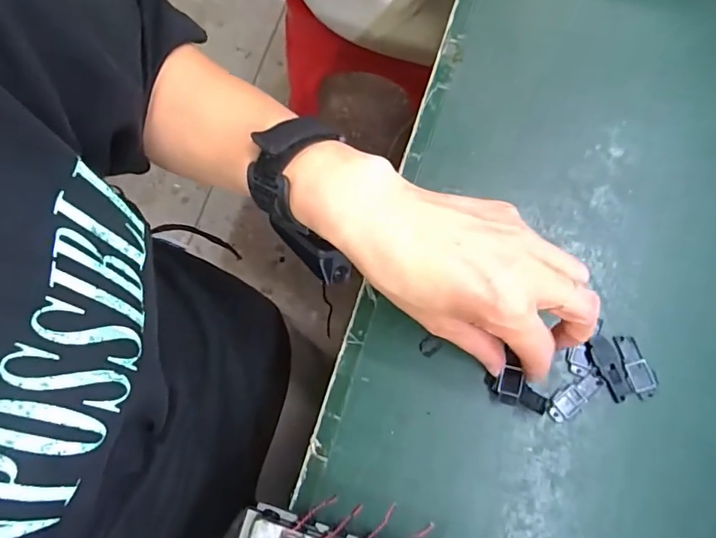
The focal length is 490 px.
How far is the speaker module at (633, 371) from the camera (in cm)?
30.2
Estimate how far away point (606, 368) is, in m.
0.300
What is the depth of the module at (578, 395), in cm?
30.2
